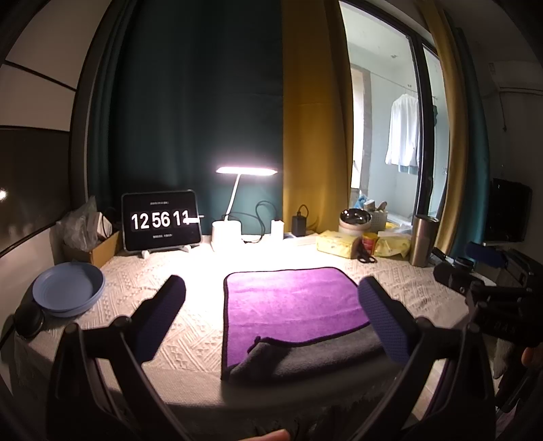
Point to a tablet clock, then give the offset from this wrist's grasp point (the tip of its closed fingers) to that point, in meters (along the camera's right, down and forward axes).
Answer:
(160, 221), offset (-0.335, -0.028, 0.441)

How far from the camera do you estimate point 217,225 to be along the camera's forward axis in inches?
25.11

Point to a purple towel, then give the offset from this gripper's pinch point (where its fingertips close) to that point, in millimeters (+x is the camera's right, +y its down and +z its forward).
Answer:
(292, 302), offset (45, 133, 260)

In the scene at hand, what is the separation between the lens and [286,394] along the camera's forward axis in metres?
0.19

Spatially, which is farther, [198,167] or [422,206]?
[422,206]

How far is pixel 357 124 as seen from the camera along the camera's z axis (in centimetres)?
227.4

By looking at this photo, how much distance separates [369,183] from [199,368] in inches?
106.48

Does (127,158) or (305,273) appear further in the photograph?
(127,158)

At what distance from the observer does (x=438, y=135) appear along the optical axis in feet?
5.21

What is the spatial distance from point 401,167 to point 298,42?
192.3 cm

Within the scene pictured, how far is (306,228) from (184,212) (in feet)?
1.47

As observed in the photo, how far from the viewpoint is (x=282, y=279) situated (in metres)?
0.47

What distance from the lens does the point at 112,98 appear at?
1.492ft

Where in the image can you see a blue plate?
(68, 292)

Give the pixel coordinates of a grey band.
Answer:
(316, 356)

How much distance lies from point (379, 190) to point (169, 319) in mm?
2836

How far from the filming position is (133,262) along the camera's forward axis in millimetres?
473

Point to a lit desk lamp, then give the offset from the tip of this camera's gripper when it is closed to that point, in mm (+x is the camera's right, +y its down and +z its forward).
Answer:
(227, 234), offset (-135, 16, 515)

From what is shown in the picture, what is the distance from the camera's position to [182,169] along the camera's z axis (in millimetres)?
633

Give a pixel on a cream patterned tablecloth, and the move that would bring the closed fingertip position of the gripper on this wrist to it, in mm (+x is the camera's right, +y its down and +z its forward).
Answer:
(190,336), offset (-128, 155, 148)

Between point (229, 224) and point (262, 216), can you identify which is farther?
point (262, 216)

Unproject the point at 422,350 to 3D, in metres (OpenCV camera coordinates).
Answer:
(0.056, 0.048, 0.048)

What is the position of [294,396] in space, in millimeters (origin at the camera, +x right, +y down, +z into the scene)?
(31, 222, 187)
